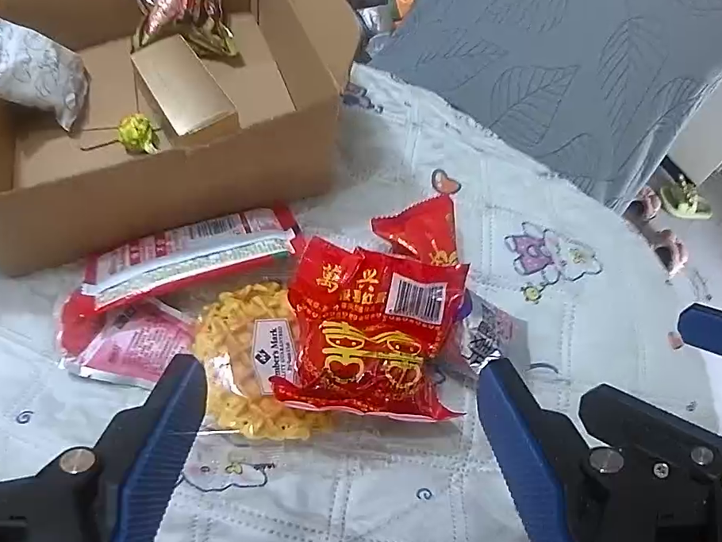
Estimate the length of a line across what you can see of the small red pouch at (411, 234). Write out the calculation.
Physical span ≈ 4.6 cm
Edge pixels: (380, 238), (456, 229)
Apparent span = √((456 - 380)² + (238 - 229)²) = 77 px
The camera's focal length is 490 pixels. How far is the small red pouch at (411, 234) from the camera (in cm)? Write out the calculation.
Distance = focal length · physical span / apparent span = 490 · 4.6 / 77 = 29.3 cm
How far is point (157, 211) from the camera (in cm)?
27.1
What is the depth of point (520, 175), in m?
0.370
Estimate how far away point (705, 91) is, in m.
0.424
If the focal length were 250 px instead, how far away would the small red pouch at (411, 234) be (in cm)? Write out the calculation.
Distance = focal length · physical span / apparent span = 250 · 4.6 / 77 = 14.9 cm
